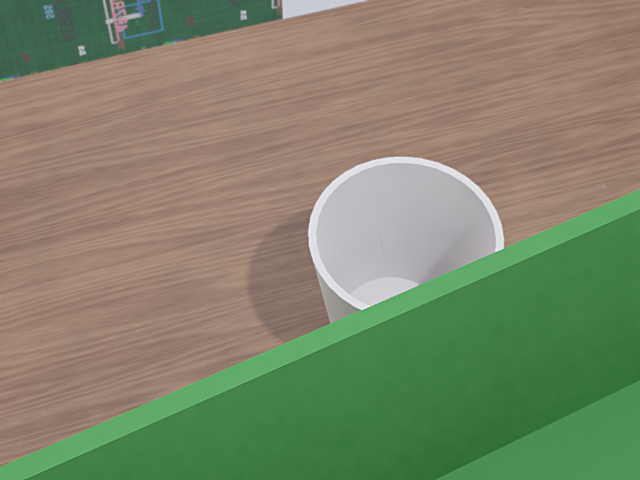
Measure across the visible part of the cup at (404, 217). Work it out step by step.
True size ~ 7.5 cm
Endpoints: (313, 258), (477, 186)
Size in pixels = sqrt((477 - 313)**2 + (258 - 186)**2) = 179 px
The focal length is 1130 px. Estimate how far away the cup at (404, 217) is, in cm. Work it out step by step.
Depth = focal length * true size / size in pixels = 1130 * 7.5 / 179 = 47.3 cm
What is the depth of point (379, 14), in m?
0.615
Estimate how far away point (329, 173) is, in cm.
55.7
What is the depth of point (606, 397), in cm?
49.1
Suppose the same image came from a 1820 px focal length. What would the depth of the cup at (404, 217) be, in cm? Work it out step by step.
Depth = focal length * true size / size in pixels = 1820 * 7.5 / 179 = 76.3 cm
